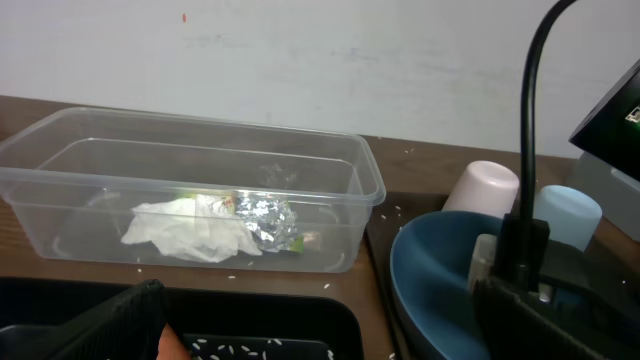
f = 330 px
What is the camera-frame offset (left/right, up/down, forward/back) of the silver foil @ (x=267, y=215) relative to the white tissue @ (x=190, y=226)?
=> 6.5 cm right, then 1.0 cm up, then 0.3 cm back
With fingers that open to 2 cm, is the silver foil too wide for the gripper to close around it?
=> yes
